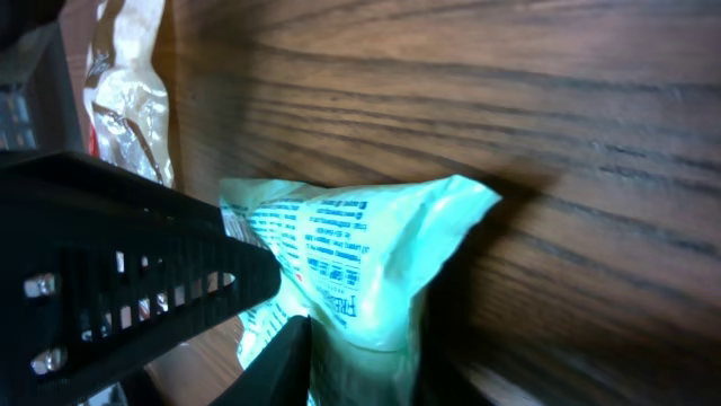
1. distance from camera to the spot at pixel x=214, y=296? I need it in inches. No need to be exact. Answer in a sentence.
From where the picture was taken, the spot at pixel x=214, y=296 is about 5 inches away.
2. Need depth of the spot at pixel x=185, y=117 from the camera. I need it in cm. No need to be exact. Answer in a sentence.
The spot at pixel x=185, y=117 lies at roughly 20 centimetres from the camera.
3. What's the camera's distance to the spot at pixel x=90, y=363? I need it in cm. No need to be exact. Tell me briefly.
The spot at pixel x=90, y=363 sits 10 centimetres from the camera.
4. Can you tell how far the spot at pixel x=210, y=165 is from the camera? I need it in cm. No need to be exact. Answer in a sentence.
The spot at pixel x=210, y=165 appears at a camera distance of 19 centimetres.
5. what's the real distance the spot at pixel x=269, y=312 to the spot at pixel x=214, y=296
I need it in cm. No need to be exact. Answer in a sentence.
The straight-line distance between the spot at pixel x=269, y=312 and the spot at pixel x=214, y=296 is 2 centimetres.
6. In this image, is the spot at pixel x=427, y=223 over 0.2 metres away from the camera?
no
